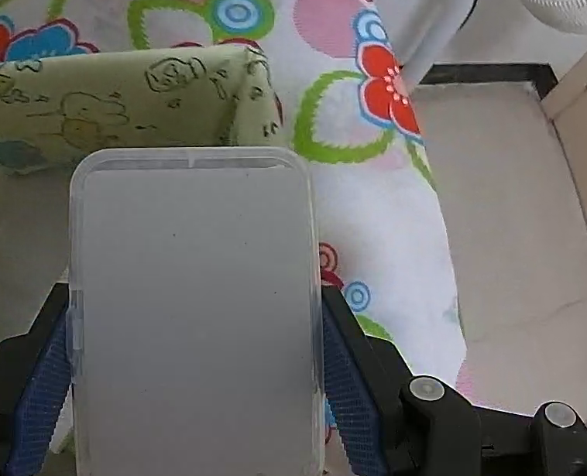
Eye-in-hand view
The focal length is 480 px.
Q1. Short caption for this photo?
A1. Clear-edged case over a floral tablecloth

Q2. Between the fabric box at (90, 102) and pixel (271, 241), what's closest to the camera? Reply in plain English.
A2. Out of the fabric box at (90, 102) and pixel (271, 241), closest to the camera is pixel (271, 241).

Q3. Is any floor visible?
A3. Yes, some pale floor shows on the right.

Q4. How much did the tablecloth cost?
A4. Can't tell from a photo

Q5. Estimate how far from the lens pixel (468, 232) is. Answer in inches. A rough figure will do. Reply in plain English.
A5. Pixel (468, 232) lies at roughly 43 inches from the camera.

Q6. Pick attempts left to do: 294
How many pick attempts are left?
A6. There are 294 pick attempts left.

